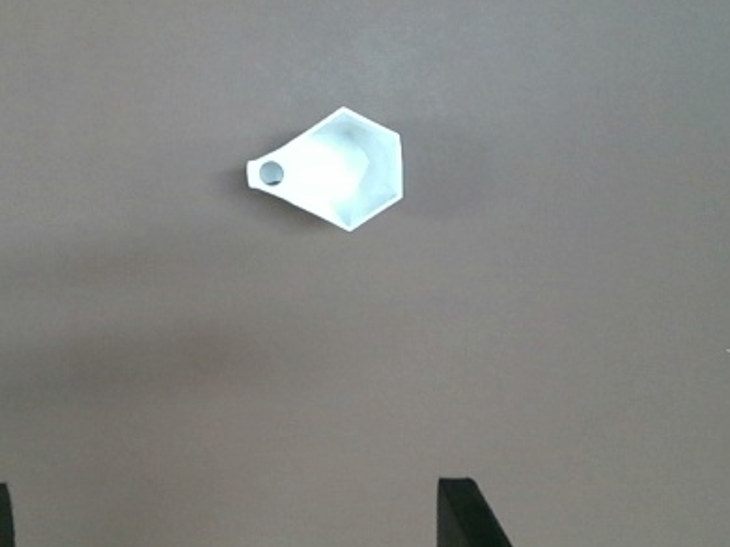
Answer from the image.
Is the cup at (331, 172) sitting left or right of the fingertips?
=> Right, judging by the image.
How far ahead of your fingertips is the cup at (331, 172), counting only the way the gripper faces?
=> Still 41.1 cm.
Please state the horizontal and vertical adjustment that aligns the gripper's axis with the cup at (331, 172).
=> It's 6.0 cm to the right and 5.8 cm up.
